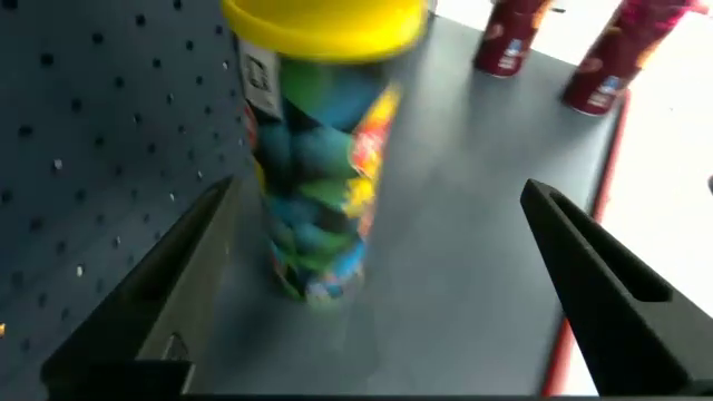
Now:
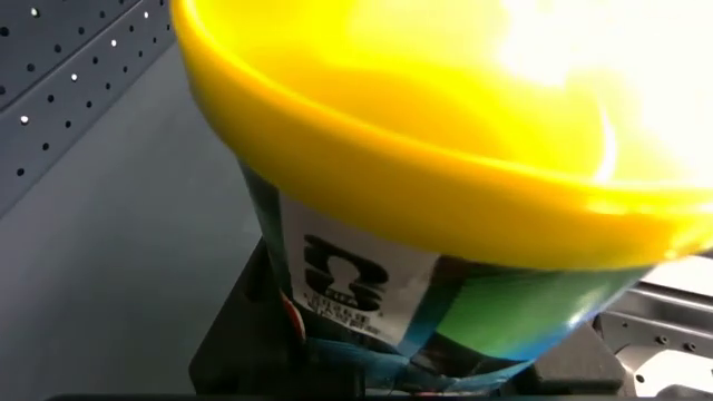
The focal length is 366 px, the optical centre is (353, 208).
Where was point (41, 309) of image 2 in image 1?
[243, 265]
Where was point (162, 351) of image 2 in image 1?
[320, 326]
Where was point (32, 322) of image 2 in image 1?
[237, 273]
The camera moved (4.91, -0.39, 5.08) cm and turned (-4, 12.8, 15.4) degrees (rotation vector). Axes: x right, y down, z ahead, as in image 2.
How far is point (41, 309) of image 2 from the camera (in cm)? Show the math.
Match in image 1: (243, 265)
Lens distortion: small
Without the rotation = (243, 265) rotated by (4, -12.8, -15.4) degrees = (167, 284)
Shift in x = 167 - 41 = 126 px
Pixels from centre = 167 - 353 = -186 px
Depth = (focal length · move right - pixels from centre · move ahead) / shift = (366 · 4.91 - (-186) · 5.08) / 126 = (1797.06 - (-944.88)) / 126 = 2741.94 / 126 = 21.8 cm
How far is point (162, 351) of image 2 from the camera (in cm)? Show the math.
Match in image 1: (320, 326)
Lens distortion: small
Without the rotation = (320, 326) rotated by (4, -12.8, -15.4) degrees = (267, 318)
Shift in x = 267 - 162 = 105 px
Pixels from centre = 267 - 353 = -86 px
Depth = (focal length · move right - pixels from centre · move ahead) / shift = (366 · 4.91 - (-86) · 5.08) / 105 = (1797.06 - (-436.88)) / 105 = 2233.94 / 105 = 21.3 cm
